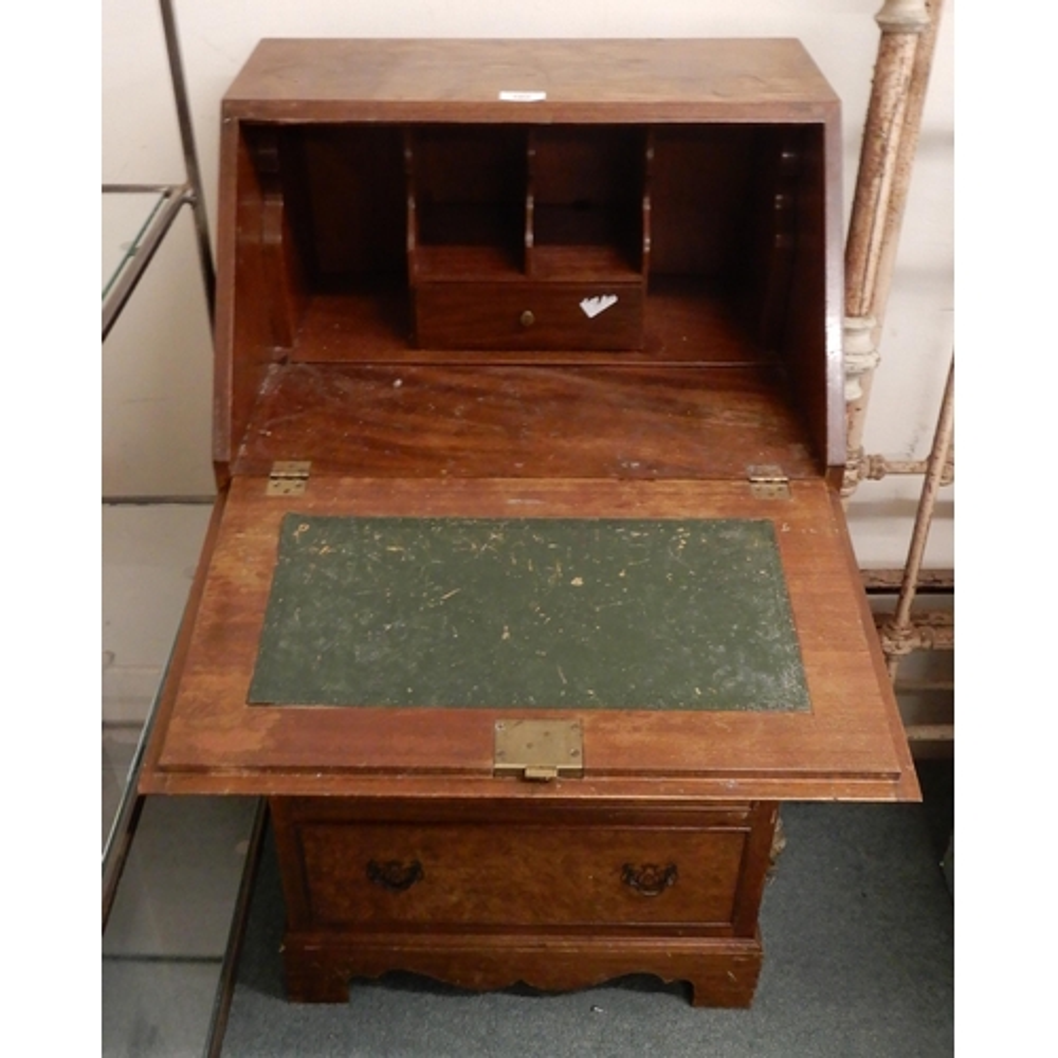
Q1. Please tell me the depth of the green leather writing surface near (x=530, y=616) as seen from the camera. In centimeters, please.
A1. Approx. 163.0 centimeters.

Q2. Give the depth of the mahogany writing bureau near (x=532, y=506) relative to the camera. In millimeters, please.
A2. Approx. 1715 millimeters.

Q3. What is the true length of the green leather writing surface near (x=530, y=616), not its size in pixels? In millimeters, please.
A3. Approx. 498 millimeters.

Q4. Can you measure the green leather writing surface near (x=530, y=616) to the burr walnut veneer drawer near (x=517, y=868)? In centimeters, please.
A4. Approx. 34.8 centimeters.

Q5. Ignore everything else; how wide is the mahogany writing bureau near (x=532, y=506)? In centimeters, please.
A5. Approx. 62.8 centimeters.

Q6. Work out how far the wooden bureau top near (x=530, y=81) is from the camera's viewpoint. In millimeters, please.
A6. Approx. 1711 millimeters.

